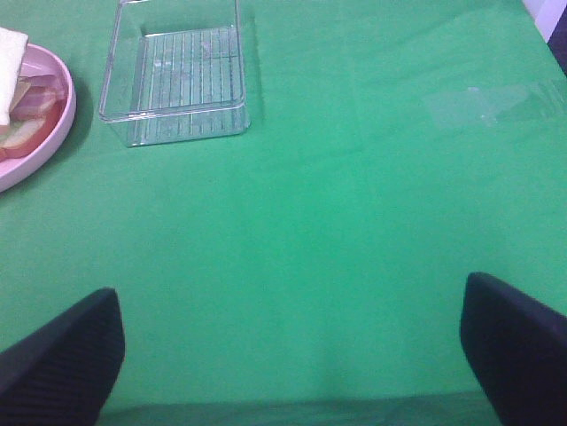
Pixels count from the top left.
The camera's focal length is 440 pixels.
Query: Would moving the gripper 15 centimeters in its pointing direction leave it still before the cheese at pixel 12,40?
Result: yep
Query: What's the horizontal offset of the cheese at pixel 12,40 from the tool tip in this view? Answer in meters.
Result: left 0.241 meters
